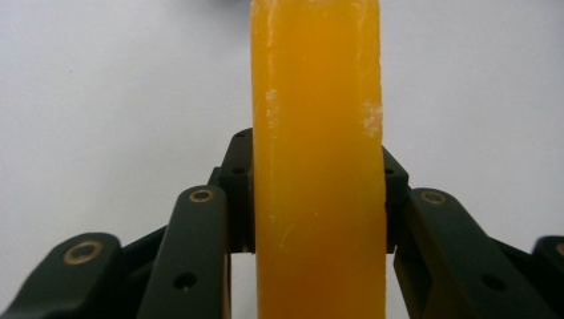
The straight-line distance between the surface at 314,104 and the surface at 173,100 is 0.162 m.
Between the surface at 314,104 and the surface at 85,84, the greater distance from the camera belongs to the surface at 85,84.
Straight-line distance, the surface at 91,205 to the surface at 202,73: 0.119 m.
Measured from the camera, the surface at 510,114 is 0.209 m away.
As the crow flies, the surface at 510,114 to the surface at 260,47 is 0.217 m.
In this image, the depth of the surface at 202,73 is roughly 0.213 m.
